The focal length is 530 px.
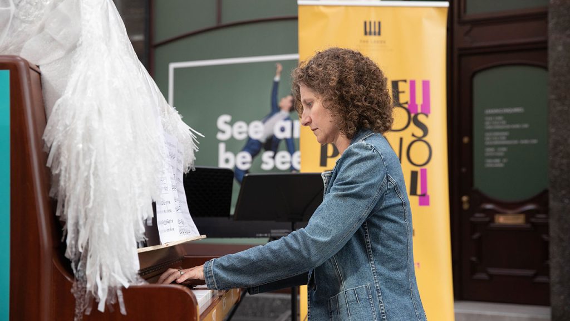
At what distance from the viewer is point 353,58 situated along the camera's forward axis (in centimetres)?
156

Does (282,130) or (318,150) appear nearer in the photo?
(318,150)

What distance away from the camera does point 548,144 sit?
15.7 ft

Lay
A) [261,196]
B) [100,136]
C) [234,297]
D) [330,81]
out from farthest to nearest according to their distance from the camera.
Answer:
[261,196] > [234,297] > [330,81] > [100,136]

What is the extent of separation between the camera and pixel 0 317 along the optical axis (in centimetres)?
126

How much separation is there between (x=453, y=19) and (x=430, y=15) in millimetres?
1854

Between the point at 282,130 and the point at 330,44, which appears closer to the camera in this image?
the point at 330,44

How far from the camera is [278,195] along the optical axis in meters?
2.78

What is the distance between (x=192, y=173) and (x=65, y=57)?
5.04 ft

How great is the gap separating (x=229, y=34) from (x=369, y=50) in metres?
2.25

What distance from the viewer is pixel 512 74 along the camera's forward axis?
491 centimetres

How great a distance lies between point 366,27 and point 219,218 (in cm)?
150

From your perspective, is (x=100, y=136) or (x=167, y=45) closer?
(x=100, y=136)

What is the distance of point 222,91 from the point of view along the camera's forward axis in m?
5.21

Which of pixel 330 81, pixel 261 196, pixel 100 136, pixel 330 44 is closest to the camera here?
pixel 100 136

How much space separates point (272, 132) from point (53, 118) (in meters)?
3.79

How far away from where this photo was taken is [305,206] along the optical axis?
2.85 metres

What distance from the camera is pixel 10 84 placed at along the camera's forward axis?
4.17 ft

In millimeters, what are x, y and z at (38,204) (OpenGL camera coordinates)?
(-584, -105, -1252)

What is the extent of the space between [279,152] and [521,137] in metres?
2.23

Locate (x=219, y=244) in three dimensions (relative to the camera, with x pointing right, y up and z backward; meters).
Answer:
(-0.64, -0.82, -5.16)

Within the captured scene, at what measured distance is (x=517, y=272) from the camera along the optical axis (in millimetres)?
4852

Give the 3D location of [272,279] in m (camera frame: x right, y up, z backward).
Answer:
(-0.03, -0.31, -1.39)
